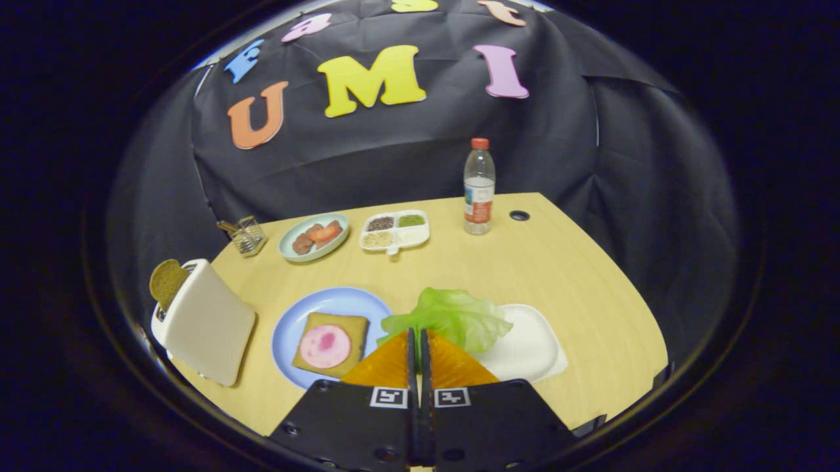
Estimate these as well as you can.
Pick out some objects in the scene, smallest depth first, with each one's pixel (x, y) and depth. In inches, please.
1. white divided dish: [531, 351], 8.2 in
2. pink ham slice: [324, 346], 8.8 in
3. blue plate: [288, 332], 10.1 in
4. plastic bottle: [480, 177], 15.4 in
5. white divided dish: [411, 236], 18.4 in
6. tomato slice: [326, 233], 20.0 in

